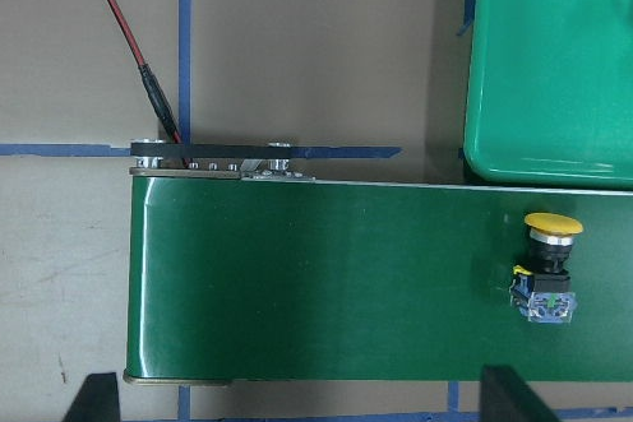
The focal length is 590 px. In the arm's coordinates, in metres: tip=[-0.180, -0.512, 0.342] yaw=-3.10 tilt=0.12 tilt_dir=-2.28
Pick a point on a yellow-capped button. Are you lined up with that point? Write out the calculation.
Yellow-capped button: at (546, 222)
Where the gripper would land: (237, 240)
Error right in the image ≈ 0.231 m
Error up in the image ≈ 0.008 m
Image right, in the arm's axes = (cos(yaw), sin(yaw)) = (cos(-3.10), sin(-3.10)) = (-0.999, -0.042)
Image up, in the arm's axes = (-sin(yaw), cos(yaw)) = (0.042, -0.999)
Move = error right · image right + error up · image up = 0.231 · (-0.999, -0.042) + 0.008 · (0.042, -0.999) = (-0.230, -0.018) m
New position = tip + move = (-0.180, -0.512) + (-0.230, -0.018) = (-0.410, -0.530) m
Length of the move = √((-0.230)² + (-0.018)²) = 0.231 m
Lined up (within 0.02 m)? 0.231 ≥ 0.02, so no
